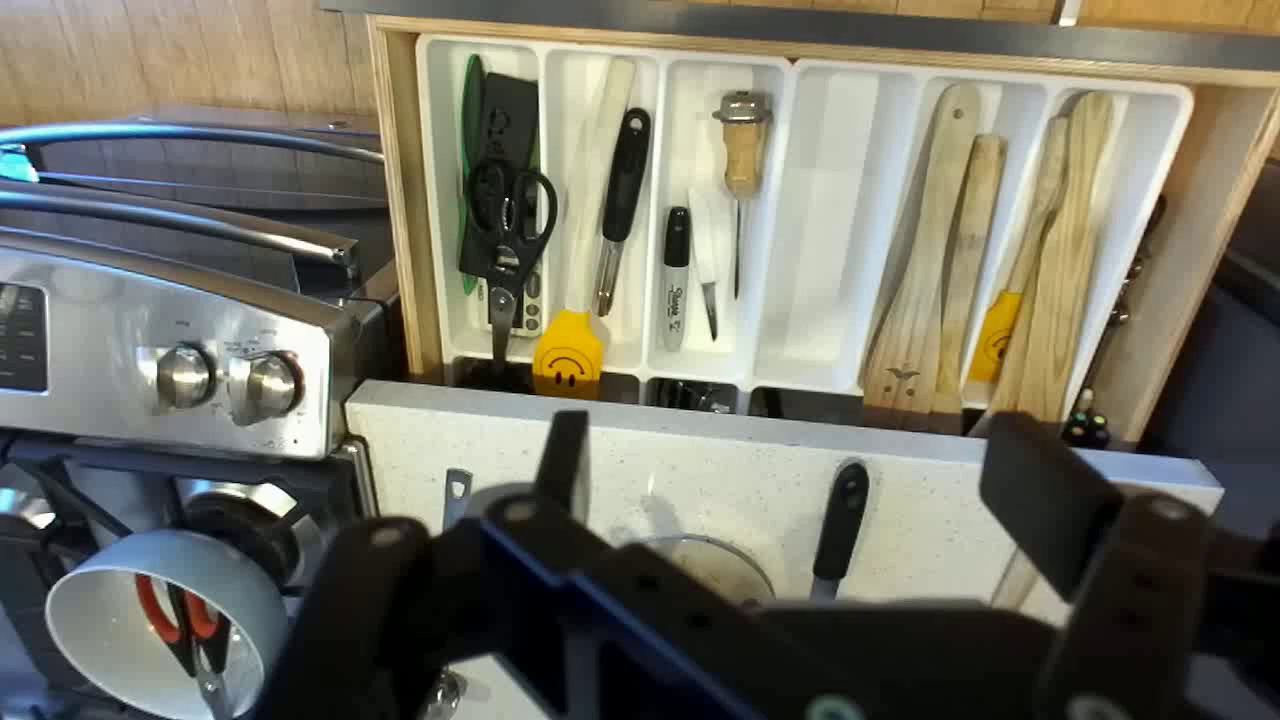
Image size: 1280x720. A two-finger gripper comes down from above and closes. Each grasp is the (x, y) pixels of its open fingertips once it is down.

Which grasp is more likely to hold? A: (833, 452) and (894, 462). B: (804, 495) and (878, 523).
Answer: B

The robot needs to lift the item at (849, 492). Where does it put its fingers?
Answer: [[808, 518], [868, 525]]

